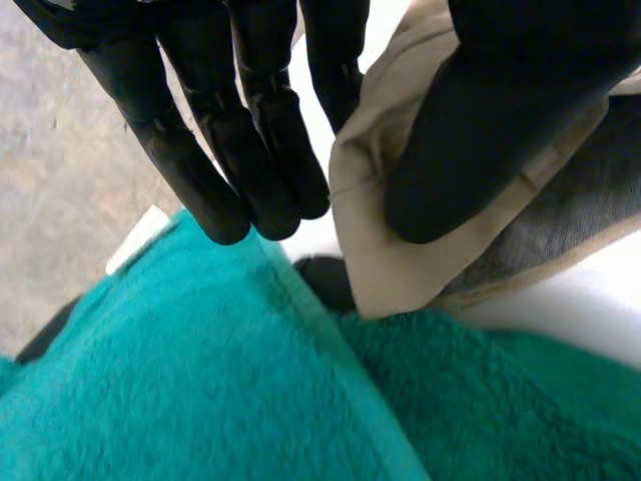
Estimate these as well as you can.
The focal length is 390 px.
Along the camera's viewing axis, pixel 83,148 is 41.7 centimetres out.
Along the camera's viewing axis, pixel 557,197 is 13.9 centimetres out.
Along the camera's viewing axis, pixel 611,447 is 8.8 centimetres out.
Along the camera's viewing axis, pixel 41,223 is 41.1 centimetres out.
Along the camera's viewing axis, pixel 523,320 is 12.4 centimetres out.
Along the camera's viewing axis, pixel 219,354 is 12.9 centimetres out.
